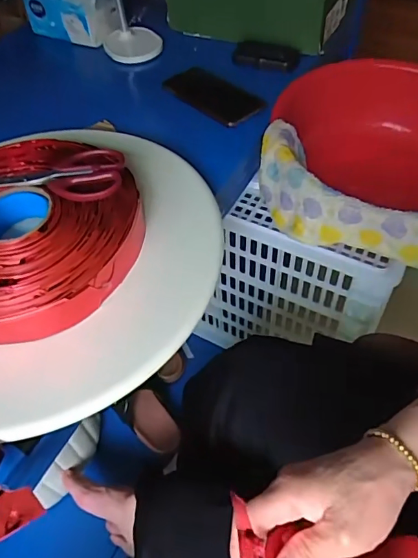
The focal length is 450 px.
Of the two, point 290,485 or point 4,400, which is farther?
point 4,400

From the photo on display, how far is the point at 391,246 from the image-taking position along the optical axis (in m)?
0.559

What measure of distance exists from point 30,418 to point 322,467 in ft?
0.752

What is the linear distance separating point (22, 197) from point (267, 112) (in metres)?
0.365

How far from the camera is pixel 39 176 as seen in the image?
48.2cm

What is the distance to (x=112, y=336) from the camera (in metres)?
0.413

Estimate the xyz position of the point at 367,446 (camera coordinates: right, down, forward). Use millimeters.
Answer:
(107, 112, 320)

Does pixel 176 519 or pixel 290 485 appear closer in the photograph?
pixel 290 485

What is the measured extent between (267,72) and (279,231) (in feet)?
0.908

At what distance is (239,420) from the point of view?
514 millimetres

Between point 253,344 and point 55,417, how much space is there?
0.912 feet

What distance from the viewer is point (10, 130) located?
2.952 feet

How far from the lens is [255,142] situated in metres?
0.629

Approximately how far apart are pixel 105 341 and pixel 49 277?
7.7 centimetres

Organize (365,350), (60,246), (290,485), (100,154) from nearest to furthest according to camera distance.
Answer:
(290,485) < (60,246) < (100,154) < (365,350)

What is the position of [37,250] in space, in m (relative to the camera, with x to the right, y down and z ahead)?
(-0.166, -0.028, 0.433)

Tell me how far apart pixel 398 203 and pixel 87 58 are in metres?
0.604

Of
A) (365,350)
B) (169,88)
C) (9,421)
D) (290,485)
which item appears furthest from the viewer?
(169,88)

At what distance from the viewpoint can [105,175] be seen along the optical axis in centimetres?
47.2

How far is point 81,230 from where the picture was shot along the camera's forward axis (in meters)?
0.441

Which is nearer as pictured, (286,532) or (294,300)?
(286,532)

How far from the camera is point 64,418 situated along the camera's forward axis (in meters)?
0.377

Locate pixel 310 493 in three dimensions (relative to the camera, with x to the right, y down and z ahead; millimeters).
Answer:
(64, 134, 301)
